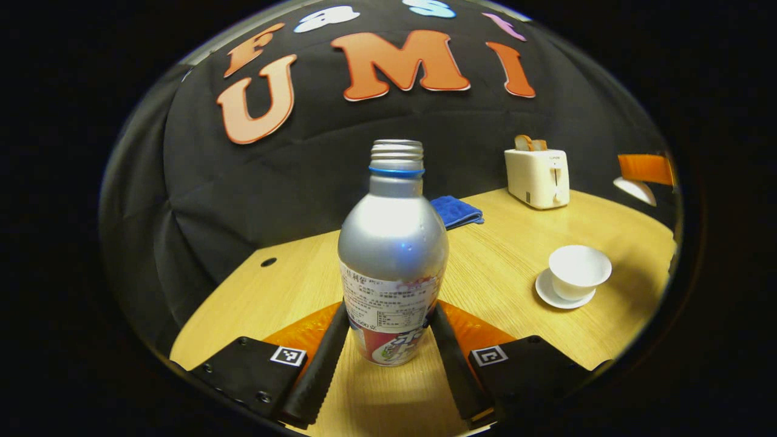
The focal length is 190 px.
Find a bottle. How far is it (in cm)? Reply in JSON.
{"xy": [392, 243], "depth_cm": 7.5}
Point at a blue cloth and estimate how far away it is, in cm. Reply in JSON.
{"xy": [457, 213], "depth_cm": 42.0}
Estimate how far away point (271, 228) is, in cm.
51.3
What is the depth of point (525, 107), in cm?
37.2
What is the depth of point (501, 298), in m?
0.178
